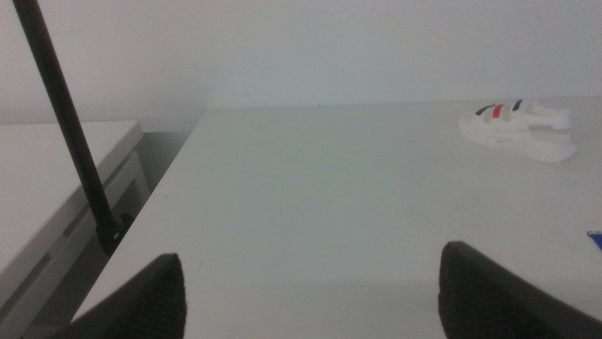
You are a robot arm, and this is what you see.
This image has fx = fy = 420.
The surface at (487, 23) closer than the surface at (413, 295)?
No.
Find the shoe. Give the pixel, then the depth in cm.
(519, 130), 46.8 cm
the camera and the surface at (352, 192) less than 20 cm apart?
No.
